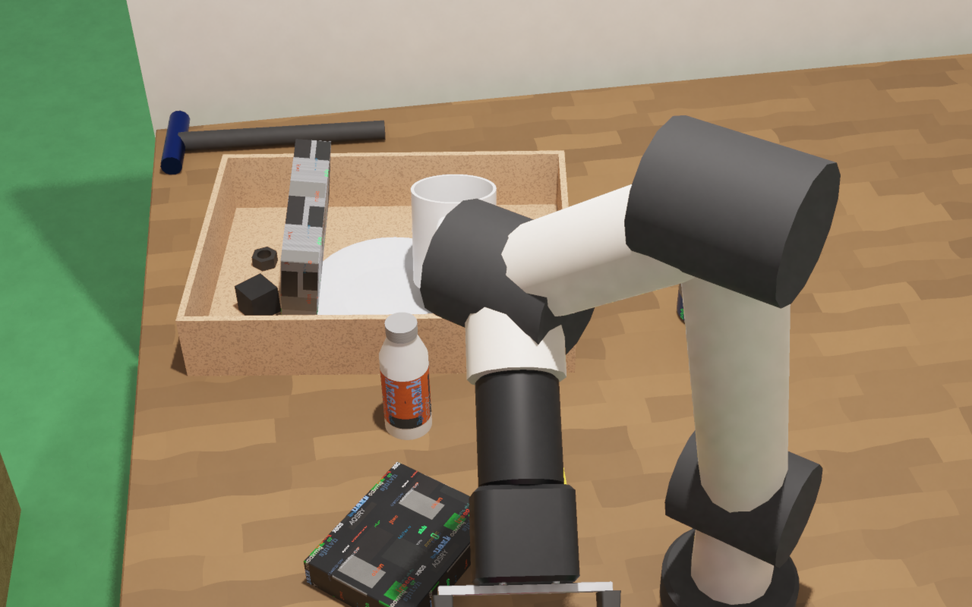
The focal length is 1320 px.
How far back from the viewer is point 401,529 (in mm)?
1161

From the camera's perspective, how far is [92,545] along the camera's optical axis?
2091 millimetres

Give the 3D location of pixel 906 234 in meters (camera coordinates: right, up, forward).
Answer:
(0.487, 0.081, 1.529)

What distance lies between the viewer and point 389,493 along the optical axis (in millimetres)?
1193

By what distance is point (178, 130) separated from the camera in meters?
1.68

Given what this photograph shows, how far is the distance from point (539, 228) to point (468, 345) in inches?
3.85

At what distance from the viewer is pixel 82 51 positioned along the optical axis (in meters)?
3.32

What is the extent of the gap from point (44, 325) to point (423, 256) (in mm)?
1365

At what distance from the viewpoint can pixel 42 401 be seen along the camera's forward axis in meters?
2.35

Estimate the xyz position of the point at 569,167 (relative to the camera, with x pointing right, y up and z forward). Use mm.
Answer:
(104, 170, 1646)

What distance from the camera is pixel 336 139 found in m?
1.69

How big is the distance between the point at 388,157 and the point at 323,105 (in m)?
0.30

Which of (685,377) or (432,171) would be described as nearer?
(685,377)

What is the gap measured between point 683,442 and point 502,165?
0.43 metres

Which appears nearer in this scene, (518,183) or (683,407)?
(683,407)

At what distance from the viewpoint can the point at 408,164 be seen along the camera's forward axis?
1.54 metres
